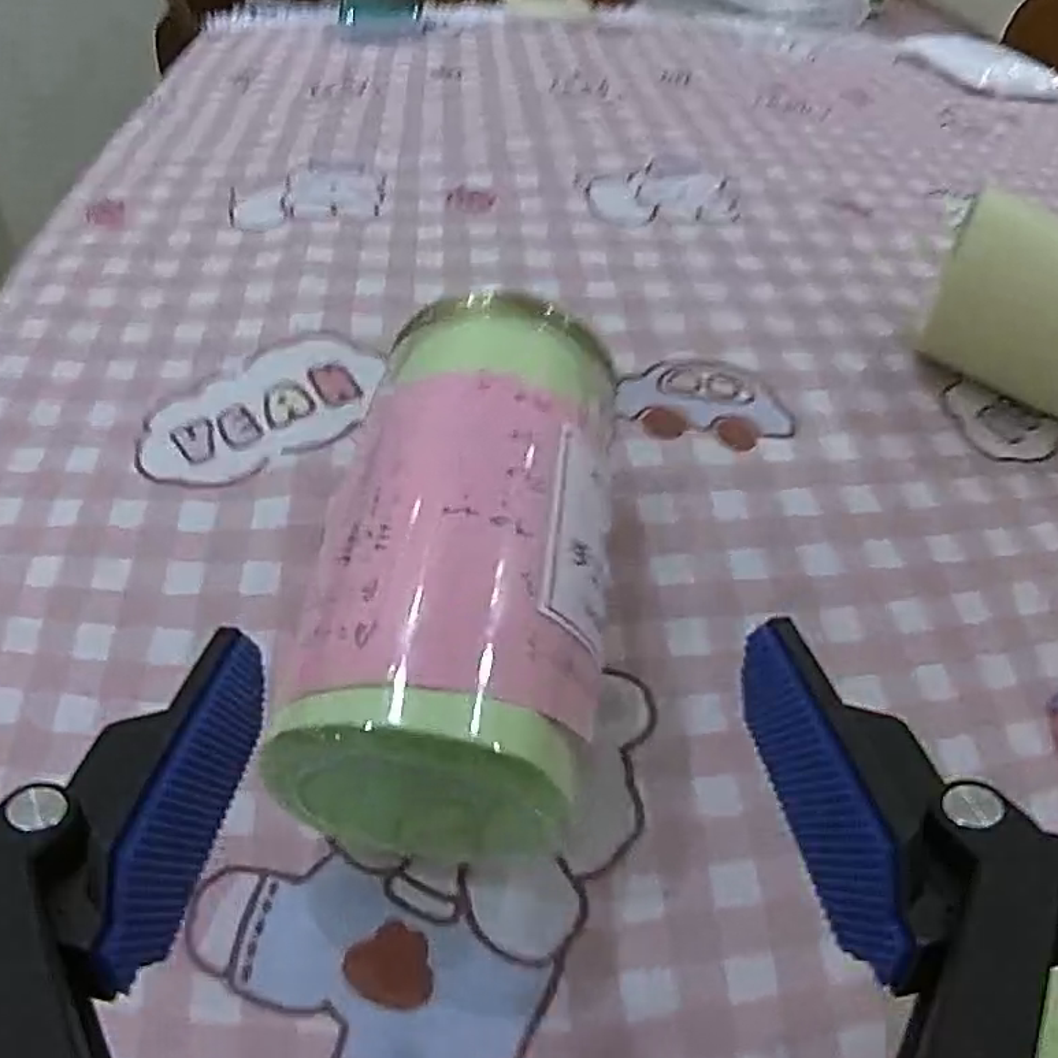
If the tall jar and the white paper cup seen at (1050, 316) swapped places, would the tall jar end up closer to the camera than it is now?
No
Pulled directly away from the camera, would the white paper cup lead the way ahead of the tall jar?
Yes
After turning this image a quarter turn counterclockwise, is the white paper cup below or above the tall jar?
Above
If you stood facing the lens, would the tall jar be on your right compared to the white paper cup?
Yes
